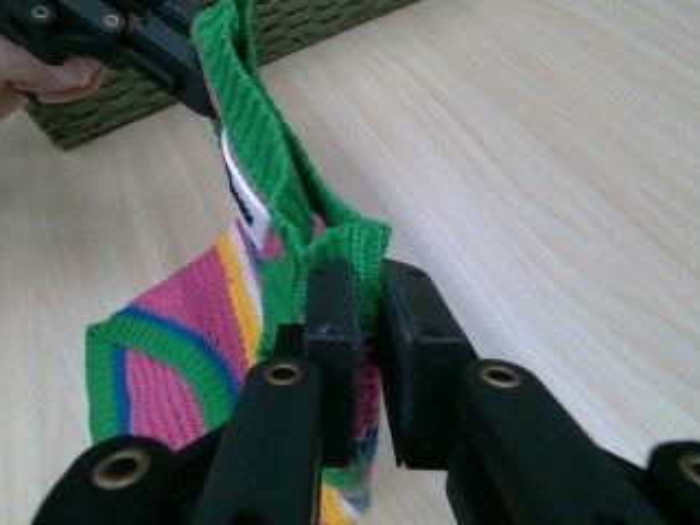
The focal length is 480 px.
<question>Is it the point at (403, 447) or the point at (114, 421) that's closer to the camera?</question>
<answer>The point at (403, 447)</answer>
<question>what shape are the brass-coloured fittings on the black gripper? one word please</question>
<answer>round</answer>
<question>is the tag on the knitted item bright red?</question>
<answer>no, the tag is white with some dark lettering.</answer>
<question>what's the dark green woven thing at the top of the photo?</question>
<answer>it looks like the side of a woven basket.</answer>
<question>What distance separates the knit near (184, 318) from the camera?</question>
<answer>Roughly 265 mm</answer>
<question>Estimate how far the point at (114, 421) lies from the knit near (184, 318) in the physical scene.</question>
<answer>Roughly 64 mm</answer>
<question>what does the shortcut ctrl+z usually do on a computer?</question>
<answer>undoes the last action</answer>
